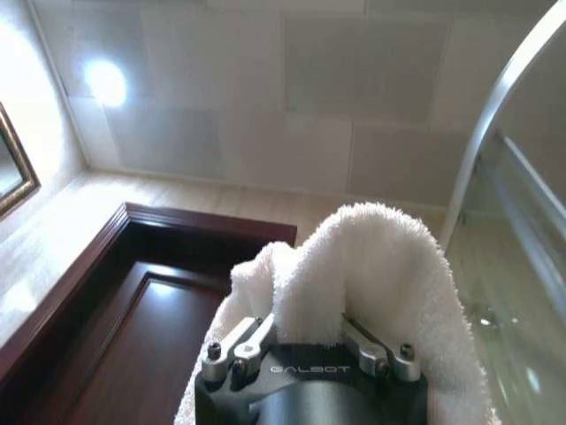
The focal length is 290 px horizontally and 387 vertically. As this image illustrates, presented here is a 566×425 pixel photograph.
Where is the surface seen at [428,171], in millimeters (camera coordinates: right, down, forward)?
(659, -152, 1316)

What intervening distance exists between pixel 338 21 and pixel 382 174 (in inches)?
21.79

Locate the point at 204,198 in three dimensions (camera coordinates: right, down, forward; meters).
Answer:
(-0.421, -0.066, 1.501)

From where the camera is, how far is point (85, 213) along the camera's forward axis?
144.6 centimetres

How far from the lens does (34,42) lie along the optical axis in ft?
4.519

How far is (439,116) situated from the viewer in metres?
1.202

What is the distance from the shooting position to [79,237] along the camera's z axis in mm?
1333

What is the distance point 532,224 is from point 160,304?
1.244m

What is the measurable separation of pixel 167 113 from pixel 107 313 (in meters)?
0.758

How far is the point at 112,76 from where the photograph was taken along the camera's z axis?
1421mm

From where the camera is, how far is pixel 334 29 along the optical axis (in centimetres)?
113.1

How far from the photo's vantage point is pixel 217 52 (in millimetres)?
1263

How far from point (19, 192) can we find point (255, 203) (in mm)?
1102

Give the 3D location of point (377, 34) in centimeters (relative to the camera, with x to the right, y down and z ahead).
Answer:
(35.6, -52.7, 111.0)

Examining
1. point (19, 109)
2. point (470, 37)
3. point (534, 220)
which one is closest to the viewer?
point (534, 220)

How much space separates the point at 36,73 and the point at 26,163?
33.5 cm

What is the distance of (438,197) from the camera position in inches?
53.73

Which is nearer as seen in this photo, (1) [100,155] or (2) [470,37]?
(2) [470,37]

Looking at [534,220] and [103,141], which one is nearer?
[534,220]

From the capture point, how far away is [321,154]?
4.540 ft

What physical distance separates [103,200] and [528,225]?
173.9 centimetres

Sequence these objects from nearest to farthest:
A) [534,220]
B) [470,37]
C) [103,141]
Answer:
[534,220] < [470,37] < [103,141]

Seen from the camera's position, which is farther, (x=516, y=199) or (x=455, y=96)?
(x=455, y=96)
